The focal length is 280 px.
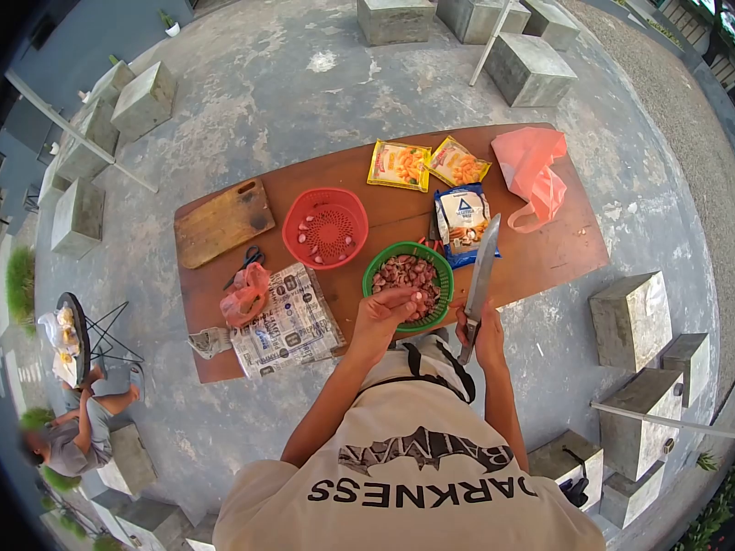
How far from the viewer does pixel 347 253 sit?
79.8 centimetres

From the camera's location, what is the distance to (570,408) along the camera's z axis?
4.614 ft

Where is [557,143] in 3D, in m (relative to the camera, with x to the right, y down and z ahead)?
(0.517, -0.368, 0.583)

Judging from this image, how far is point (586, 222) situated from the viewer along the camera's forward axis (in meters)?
0.789

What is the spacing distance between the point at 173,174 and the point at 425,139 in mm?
1890

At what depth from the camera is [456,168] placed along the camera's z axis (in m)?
0.799

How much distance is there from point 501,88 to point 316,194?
1.909 m

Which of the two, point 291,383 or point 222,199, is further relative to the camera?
point 291,383

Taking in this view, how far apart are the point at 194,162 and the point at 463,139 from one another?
1836 mm

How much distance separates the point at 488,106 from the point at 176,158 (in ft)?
7.929

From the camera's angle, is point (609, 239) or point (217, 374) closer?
point (217, 374)

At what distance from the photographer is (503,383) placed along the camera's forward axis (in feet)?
1.298

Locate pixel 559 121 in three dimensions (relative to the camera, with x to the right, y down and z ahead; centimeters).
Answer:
(153.4, -126.1, 164.3)

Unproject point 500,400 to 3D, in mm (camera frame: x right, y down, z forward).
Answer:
(215, 207, 392)

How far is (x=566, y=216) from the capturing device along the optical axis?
2.607ft

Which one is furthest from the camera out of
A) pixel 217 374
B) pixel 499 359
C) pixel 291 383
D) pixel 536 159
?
pixel 291 383

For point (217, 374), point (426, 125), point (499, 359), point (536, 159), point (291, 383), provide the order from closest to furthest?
point (499, 359) < point (536, 159) < point (217, 374) < point (291, 383) < point (426, 125)

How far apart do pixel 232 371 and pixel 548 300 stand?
1.694 metres

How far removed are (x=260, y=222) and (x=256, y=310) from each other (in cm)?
26.8

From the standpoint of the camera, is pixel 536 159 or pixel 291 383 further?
pixel 291 383

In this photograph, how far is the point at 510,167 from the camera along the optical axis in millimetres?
759

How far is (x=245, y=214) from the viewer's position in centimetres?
79.6

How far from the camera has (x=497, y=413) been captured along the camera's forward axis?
1.281 ft
